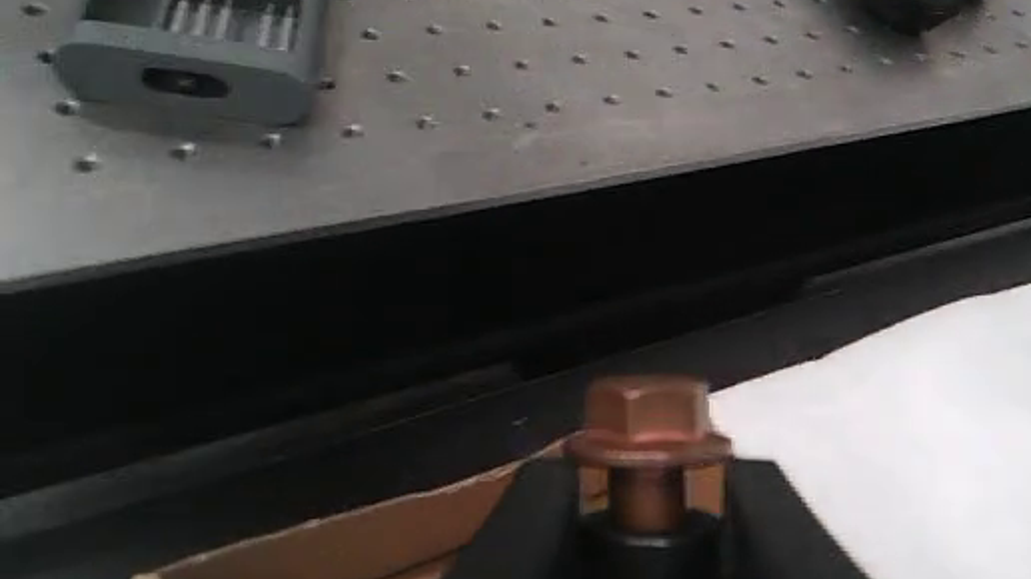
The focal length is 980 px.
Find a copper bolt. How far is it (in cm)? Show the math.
Location: (646, 430)
Endpoints: (609, 377), (684, 490)
Span in pixels = sqrt((684 - 609)^2 + (490 - 377)^2) = 136 px
True span ≈ 1.5 cm
Depth = focal length * true span / span in pixels = 980 * 1.5 / 136 = 10.8 cm
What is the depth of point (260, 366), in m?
0.282
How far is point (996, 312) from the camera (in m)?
0.422
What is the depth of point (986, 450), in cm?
36.7
